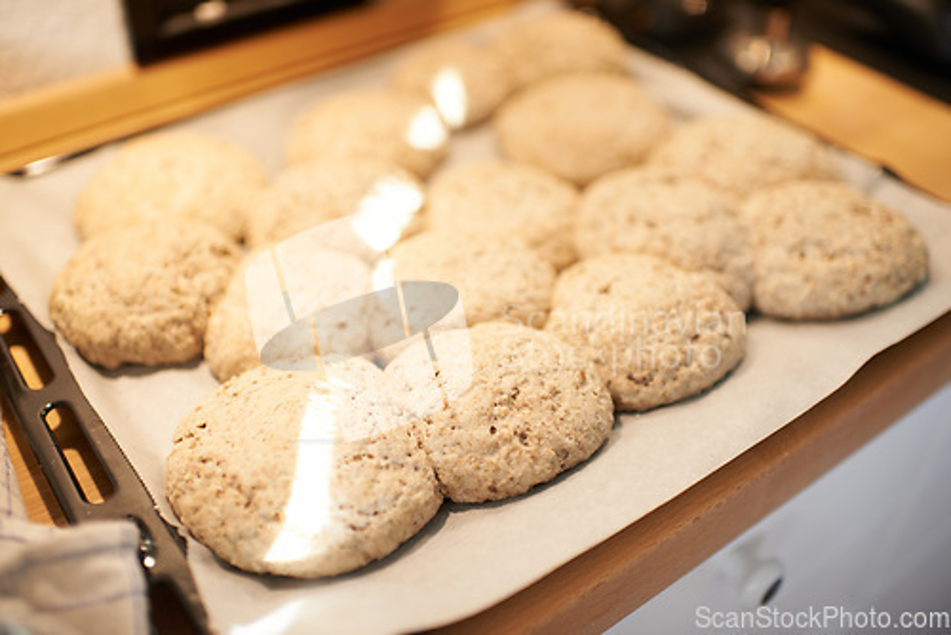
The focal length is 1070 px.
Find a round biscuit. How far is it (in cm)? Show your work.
Location: (301, 472)
Opposite edges: (168, 470), (432, 474)
Size in pixels = √((432 - 168)² + (474 - 470)²) = 264 px
Real size ≈ 9.5 cm
Distance = focal length × real size / size in pixels = 1070 × 9.5 / 264 = 38.5 cm
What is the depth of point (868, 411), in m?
0.435
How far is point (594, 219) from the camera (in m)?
0.499
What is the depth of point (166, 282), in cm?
45.2
